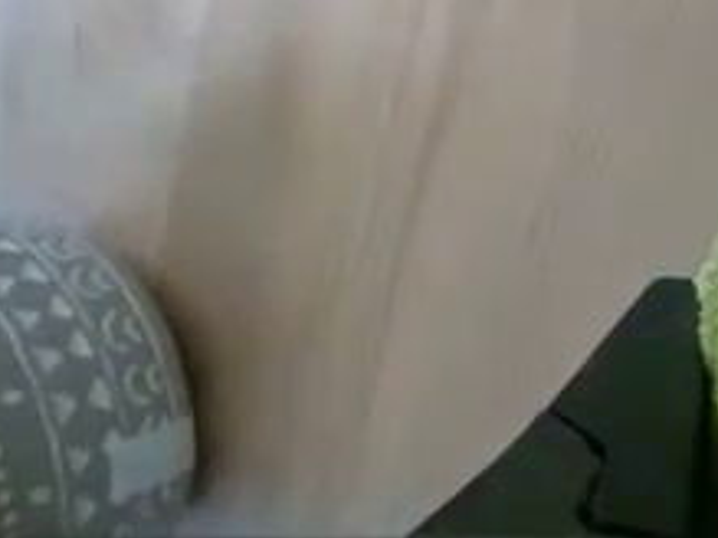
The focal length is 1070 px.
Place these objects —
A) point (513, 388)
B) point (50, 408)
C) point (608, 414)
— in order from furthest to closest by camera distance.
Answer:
point (50, 408)
point (513, 388)
point (608, 414)

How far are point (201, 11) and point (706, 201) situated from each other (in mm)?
123

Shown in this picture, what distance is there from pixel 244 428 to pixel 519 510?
0.192m

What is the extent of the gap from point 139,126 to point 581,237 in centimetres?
12.3

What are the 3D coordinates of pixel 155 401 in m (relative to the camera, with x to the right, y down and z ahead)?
(-0.041, 0.027, 0.245)

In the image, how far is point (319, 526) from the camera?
0.783 ft

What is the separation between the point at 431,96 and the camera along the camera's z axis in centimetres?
18.9

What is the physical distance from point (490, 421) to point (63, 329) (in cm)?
9.2

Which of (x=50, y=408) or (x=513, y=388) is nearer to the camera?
(x=513, y=388)

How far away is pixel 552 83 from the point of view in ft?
0.557

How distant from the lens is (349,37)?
0.201 metres

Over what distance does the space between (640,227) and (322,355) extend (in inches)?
3.30

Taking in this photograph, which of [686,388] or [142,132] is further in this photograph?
[142,132]

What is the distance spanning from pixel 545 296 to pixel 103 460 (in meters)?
0.102

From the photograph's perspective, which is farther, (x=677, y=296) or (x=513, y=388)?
(x=513, y=388)

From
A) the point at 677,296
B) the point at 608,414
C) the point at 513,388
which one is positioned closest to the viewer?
the point at 608,414

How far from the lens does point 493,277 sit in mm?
188

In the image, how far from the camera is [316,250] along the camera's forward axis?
22.1cm

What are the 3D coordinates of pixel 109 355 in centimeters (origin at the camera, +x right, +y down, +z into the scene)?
(-4.9, 1.7, 23.9)

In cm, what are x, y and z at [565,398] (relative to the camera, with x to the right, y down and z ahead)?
(1.5, 1.0, 7.9)

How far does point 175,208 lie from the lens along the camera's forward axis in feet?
0.830

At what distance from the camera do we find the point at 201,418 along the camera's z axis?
0.262m

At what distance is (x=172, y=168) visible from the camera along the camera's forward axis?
251mm
